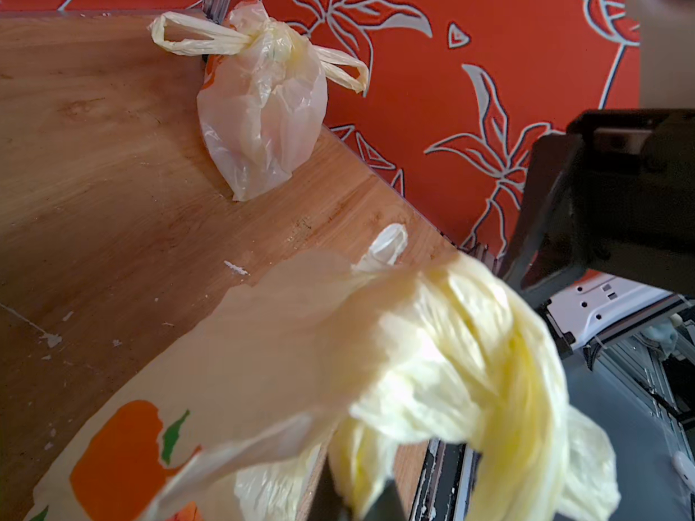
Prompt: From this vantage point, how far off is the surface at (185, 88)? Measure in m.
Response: 0.566

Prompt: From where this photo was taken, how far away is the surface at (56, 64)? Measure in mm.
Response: 462

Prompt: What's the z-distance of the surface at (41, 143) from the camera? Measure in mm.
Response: 394

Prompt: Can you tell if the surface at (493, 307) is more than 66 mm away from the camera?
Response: Yes.

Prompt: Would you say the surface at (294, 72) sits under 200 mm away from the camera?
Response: No.

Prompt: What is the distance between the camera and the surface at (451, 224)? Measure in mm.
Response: 801

